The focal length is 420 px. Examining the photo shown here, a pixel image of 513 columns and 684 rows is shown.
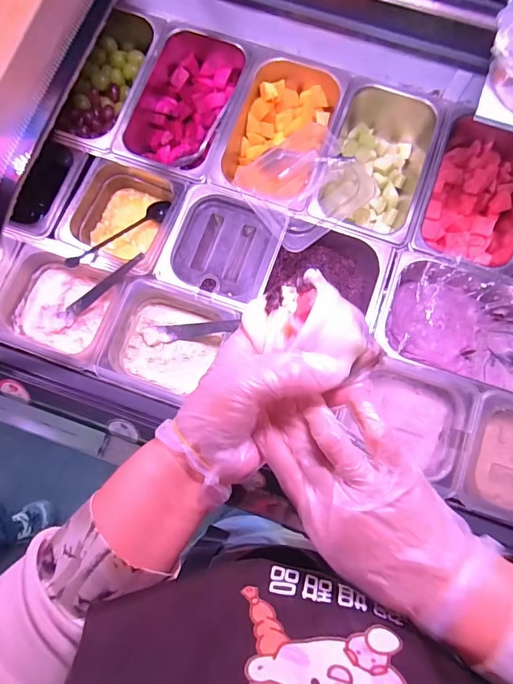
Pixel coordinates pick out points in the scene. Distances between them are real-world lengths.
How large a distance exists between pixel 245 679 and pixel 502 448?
0.489m

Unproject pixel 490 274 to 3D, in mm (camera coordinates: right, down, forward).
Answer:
(344, -100, 616)

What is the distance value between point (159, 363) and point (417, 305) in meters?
0.402

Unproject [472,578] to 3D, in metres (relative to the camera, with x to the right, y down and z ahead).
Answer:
(0.128, 0.140, 0.249)

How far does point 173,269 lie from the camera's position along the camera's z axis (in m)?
0.637

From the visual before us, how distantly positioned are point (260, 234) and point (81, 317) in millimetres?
308

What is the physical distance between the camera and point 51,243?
67.6 cm

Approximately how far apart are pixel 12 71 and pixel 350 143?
0.517 meters

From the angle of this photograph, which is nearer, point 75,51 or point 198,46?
point 75,51

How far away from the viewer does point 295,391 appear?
0.269 metres

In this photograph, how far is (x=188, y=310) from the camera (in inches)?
25.68

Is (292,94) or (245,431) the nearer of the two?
(245,431)

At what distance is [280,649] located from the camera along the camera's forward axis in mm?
250

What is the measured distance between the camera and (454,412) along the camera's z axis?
1.947 feet

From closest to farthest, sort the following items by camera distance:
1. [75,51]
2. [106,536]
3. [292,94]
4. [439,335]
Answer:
[106,536] < [75,51] < [439,335] < [292,94]

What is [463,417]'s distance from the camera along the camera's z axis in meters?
0.579

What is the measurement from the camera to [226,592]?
28.1 cm

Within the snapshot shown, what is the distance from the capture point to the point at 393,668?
242mm

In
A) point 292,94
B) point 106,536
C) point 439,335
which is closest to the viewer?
point 106,536

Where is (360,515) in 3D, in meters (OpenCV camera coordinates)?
(0.064, 0.107, 0.259)

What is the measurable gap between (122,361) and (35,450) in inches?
45.31

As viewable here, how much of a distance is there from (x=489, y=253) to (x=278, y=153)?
378 mm

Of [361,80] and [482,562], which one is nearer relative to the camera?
[482,562]
